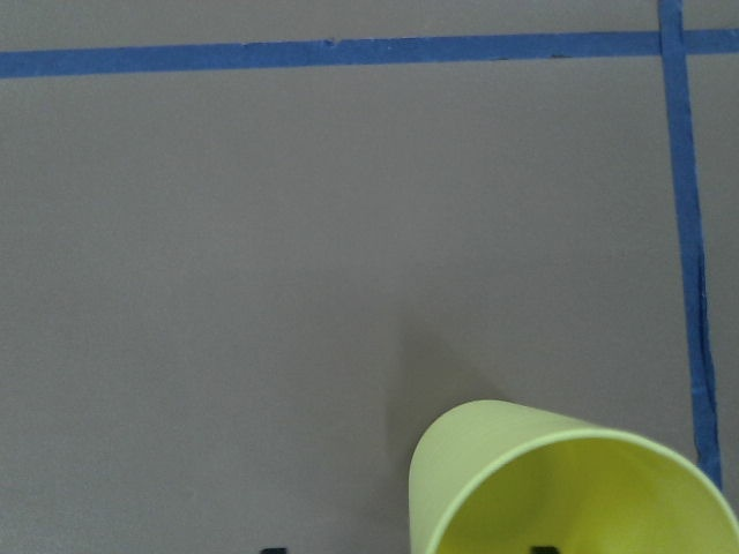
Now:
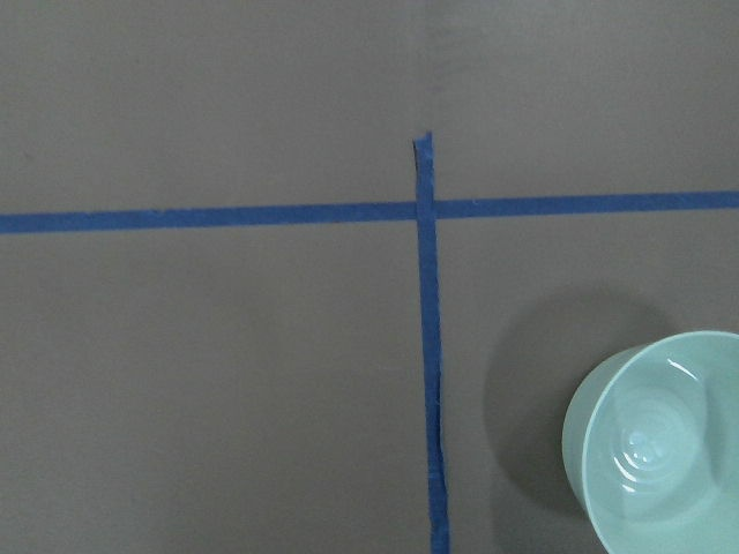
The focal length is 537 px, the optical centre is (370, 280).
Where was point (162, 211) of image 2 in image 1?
[336, 43]
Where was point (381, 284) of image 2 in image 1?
[621, 138]
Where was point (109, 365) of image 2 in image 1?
[273, 242]
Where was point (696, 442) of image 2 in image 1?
out of view
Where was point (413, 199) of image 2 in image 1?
[656, 27]
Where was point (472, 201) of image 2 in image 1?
[732, 32]
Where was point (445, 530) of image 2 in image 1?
[715, 463]
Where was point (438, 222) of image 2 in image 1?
[689, 58]
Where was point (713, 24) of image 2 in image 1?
out of view
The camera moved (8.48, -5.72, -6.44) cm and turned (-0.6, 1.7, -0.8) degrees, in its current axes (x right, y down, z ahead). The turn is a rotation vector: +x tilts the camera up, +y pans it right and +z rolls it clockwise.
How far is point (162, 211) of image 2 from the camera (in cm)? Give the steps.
Match in image 1: (336, 43)
Lens distortion: small
With the camera's turn undone = (336, 43) rotated by (0.6, -1.7, 0.8) degrees = (323, 35)
Disparity in y = 35 − 211 = -176 px
Pixels from centre = 35 − 280 = -245 px
Depth = (focal length × move down − pixels from centre × move ahead) / disparity = (537 × (-5.72) − (-245) × (-6.44)) / (-176) = (-3071.64 − 1577.8) / (-176) = -4649.44 / (-176) = 26.4 cm
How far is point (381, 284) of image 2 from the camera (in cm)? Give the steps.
Match in image 1: (621, 138)
Lens distortion: small
With the camera's turn undone = (621, 138) rotated by (0.6, -1.7, 0.8) degrees = (604, 137)
Disparity in x = 604 − 381 = 223 px
Pixels from centre = 604 − 370 = 234 px
Depth = (focal length × move right − pixels from centre × move ahead) / disparity = (537 × 8.48 − 234 × (-6.44)) / 223 = (4553.76 − (-1506.96)) / 223 = 6060.72 / 223 = 27.2 cm
